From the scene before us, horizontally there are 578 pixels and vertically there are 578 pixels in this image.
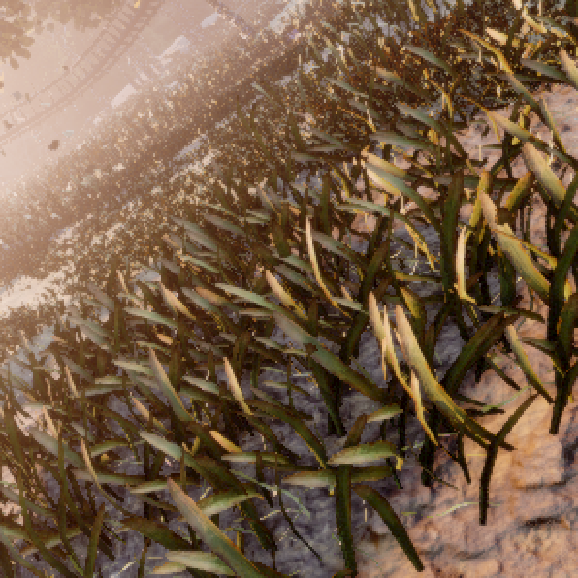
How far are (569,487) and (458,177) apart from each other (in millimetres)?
1489

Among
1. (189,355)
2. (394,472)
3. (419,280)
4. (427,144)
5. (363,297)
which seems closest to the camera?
(394,472)

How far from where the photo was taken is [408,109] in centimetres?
517

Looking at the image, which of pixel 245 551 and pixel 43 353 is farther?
pixel 43 353

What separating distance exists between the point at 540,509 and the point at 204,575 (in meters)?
1.27

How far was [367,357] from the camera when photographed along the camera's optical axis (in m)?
3.75

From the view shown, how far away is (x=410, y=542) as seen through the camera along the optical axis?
90.3 inches

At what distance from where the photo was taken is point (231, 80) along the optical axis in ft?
93.2

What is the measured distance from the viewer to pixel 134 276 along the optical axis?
905cm

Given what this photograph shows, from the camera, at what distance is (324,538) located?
2.73 m

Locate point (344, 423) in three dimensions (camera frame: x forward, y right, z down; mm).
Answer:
(3340, 274, 721)

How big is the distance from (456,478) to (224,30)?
76.5 meters

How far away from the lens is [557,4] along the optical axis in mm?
7834

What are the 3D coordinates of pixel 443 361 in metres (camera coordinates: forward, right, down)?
(3.31, 0.77, 0.38)

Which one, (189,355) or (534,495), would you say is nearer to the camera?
(534,495)

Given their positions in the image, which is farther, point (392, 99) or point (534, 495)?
point (392, 99)

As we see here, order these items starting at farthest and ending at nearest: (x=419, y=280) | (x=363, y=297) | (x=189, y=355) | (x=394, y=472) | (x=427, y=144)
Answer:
1. (x=427, y=144)
2. (x=189, y=355)
3. (x=419, y=280)
4. (x=363, y=297)
5. (x=394, y=472)

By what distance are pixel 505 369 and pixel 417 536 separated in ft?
3.05

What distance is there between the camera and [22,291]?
13958 mm

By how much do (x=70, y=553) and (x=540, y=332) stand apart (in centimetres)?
275

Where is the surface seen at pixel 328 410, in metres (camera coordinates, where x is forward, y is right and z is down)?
(3.21, 0.18, 0.63)

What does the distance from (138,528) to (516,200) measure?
2.52 m

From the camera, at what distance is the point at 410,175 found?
4.91 m
